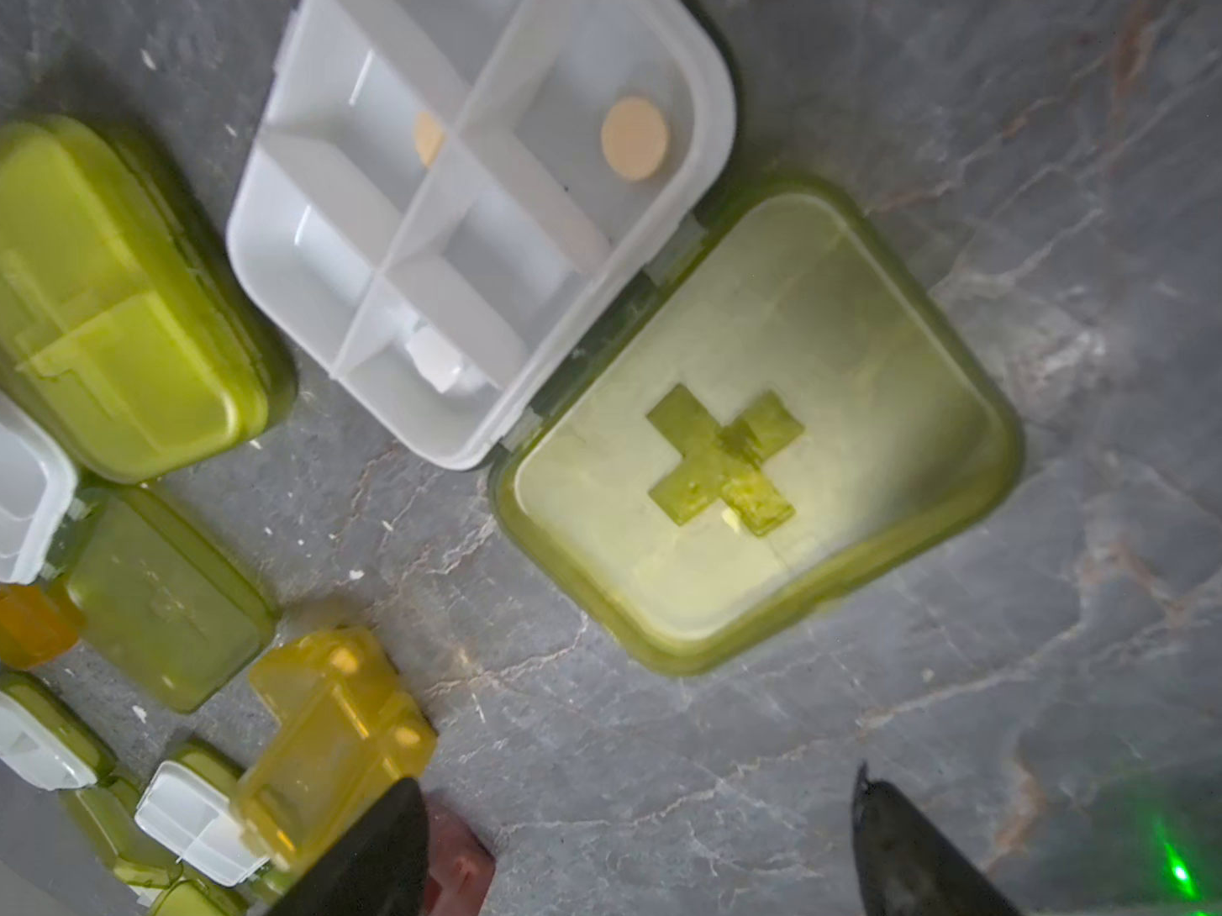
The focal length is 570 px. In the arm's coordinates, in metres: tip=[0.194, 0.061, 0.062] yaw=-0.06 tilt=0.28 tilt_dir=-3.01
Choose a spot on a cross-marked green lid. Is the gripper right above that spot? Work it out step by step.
Cross-marked green lid: at (789, 437)
Spot straight below the gripper: (715, 587)
Error right in the picture ≈ 0.013 m
Error up in the picture ≈ 0.040 m
Picture right, in the arm's axes = (cos(yaw), sin(yaw)) = (cos(-0.06), sin(-0.06)) = (0.998, -0.060)
Picture up, in the arm's axes = (-sin(yaw), cos(yaw)) = (0.060, 0.998)
Move = error right × picture right + error up × picture up = 0.013 × (0.998, -0.060) + 0.040 × (0.060, 0.998) = (0.015, 0.039) m
Target = tip + move = (0.194, 0.061) + (0.015, 0.039) = (0.209, 0.100) m
Length of the move = √(0.015² + 0.039²) = 0.042 m
Lined up (within 0.02 m)? 0.042 ≥ 0.02, so no
